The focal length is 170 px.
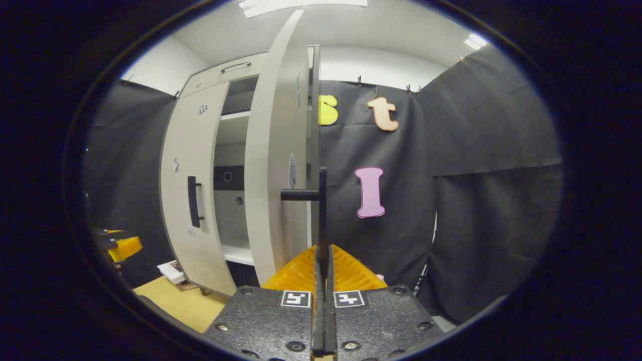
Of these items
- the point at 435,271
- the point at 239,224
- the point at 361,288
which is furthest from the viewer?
the point at 435,271

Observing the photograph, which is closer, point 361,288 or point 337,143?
point 361,288

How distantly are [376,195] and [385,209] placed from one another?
108 millimetres

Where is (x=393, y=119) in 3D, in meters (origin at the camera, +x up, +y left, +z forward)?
(0.420, -0.437, 0.839)

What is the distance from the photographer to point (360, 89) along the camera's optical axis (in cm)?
85.8

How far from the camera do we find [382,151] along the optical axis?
0.828m

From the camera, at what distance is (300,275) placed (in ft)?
0.289

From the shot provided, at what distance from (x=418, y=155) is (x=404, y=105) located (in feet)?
1.246

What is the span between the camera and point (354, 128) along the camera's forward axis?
0.842m

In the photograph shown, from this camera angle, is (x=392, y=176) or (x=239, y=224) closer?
(x=239, y=224)

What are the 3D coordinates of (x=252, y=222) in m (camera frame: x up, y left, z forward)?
(-0.035, 0.050, 0.106)

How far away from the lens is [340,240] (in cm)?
82.9

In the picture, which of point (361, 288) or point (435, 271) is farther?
point (435, 271)

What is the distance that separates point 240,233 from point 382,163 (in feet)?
2.501

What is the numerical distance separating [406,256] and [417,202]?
1.312 feet

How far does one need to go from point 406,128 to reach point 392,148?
7.42 inches

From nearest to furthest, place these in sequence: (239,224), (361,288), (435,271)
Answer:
(361,288) → (239,224) → (435,271)

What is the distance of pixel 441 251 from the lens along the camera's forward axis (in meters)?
0.727

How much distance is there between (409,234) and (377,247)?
0.700 feet

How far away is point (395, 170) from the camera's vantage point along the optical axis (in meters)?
0.820

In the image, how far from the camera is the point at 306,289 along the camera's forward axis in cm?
7.3

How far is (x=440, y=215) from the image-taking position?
75.9cm

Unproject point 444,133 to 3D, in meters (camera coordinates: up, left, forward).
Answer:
(0.339, -0.770, 0.748)
